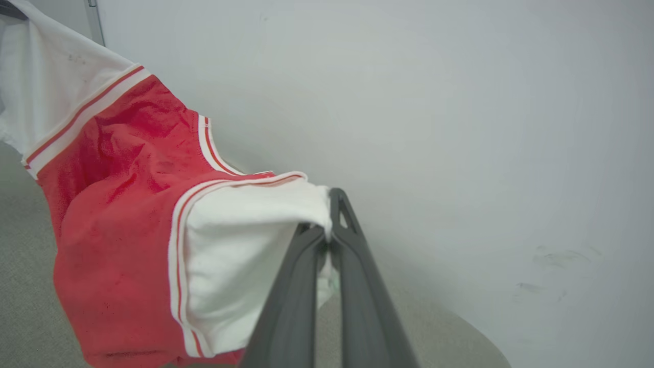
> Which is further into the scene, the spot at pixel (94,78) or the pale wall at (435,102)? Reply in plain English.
Out of the spot at pixel (94,78) and the pale wall at (435,102), the one further from the camera is the pale wall at (435,102).
